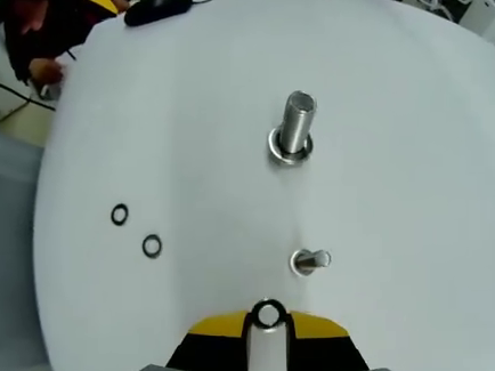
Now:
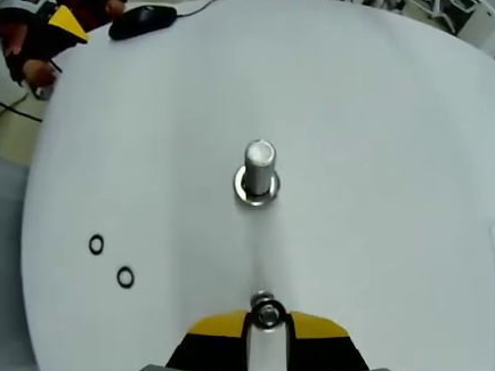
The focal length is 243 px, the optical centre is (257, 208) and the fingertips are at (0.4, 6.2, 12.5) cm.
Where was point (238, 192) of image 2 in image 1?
[273, 150]
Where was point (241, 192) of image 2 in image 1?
[275, 150]
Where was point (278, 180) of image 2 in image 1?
[311, 143]
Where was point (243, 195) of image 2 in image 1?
[278, 153]
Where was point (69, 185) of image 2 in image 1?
[89, 158]
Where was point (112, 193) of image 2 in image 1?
[136, 161]
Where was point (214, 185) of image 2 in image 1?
[244, 148]
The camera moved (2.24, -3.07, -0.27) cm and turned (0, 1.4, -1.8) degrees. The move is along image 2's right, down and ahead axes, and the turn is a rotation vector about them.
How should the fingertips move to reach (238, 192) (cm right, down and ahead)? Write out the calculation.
Match in image 1: (273, 150)
Lens distortion: small
Without the rotation = (273, 150) rotated by (0, -1.4, 1.8) degrees = (269, 151)
Parallax in y = 151 - 192 = -41 px
Pixels from centre = 151 - 208 = -57 px
Depth = (focal length * move down - pixels from centre * move ahead) / parallax = (243 * (-3.07) - (-57) * (-0.27)) / (-41) = (-746.01 - 15.39) / (-41) = -761.4 / (-41) = 18.6 cm
Right of the camera = (x - centre x) * depth / focal length = (238 - 257) * 18.6 / 243 = -1.5 cm
Down from the camera = (y - centre y) * depth / focal length = (192 - 208) * 18.6 / 243 = -1.2 cm
Offset = (right, down, depth) - fingertips = (-1.5, -1.2, 18.6) - (0.4, 6.2, 12.5) = (-1.9, -7.4, 6.1) cm
Between the fingers? no
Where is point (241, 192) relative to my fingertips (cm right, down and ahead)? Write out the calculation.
Match in image 1: (275, 150)
Lens distortion: small
Without the rotation = (275, 150) rotated by (0, -1.4, 1.8) degrees = (271, 151)
Parallax in y = 151 - 192 = -41 px
Pixels from centre = 151 - 208 = -57 px
Depth = (focal length * move down - pixels from centre * move ahead) / parallax = (243 * (-3.07) - (-57) * (-0.27)) / (-41) = (-746.01 - 15.39) / (-41) = -761.4 / (-41) = 18.6 cm
Right of the camera = (x - centre x) * depth / focal length = (241 - 257) * 18.6 / 243 = -1.2 cm
Down from the camera = (y - centre y) * depth / focal length = (192 - 208) * 18.6 / 243 = -1.2 cm
Offset = (right, down, depth) - fingertips = (-1.2, -1.2, 18.6) - (0.4, 6.2, 12.5) = (-1.6, -7.4, 6.1) cm
Between the fingers? no
